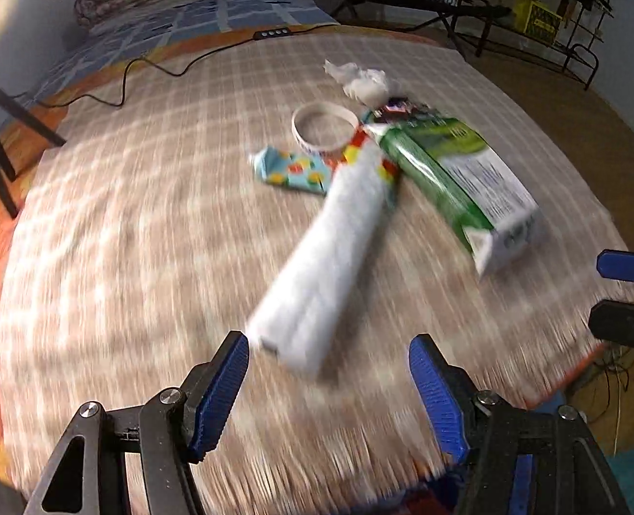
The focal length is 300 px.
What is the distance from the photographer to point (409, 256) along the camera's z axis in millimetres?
184

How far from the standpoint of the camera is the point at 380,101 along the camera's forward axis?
258mm

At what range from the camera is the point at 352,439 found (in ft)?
0.431

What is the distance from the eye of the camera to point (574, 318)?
0.553 feet

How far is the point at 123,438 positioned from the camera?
2.32 inches

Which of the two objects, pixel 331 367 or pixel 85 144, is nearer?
pixel 331 367

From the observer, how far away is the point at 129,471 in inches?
4.32

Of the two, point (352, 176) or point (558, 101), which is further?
point (558, 101)

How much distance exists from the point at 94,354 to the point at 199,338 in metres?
0.077

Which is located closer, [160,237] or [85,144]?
[160,237]

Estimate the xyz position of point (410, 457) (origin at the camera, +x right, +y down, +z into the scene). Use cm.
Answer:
(4.9, 10.7, 12.7)

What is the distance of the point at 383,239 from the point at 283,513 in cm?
17.4

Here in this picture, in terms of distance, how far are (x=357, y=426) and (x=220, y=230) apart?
0.144 m

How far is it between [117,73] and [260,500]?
59.5cm

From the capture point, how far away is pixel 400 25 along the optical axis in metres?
1.410

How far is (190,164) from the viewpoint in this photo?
218 mm

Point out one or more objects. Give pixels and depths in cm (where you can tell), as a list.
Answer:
- white tape ring [323, 126]
- table [143, 227]: 18.7 cm
- light blue printed packet [292, 169]: 20.5 cm
- flattened white wrapper [325, 256]: 15.9 cm
- green-and-white carton [466, 184]: 17.7 cm

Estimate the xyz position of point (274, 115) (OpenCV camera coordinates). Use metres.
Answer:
(-0.040, -0.132, 0.254)
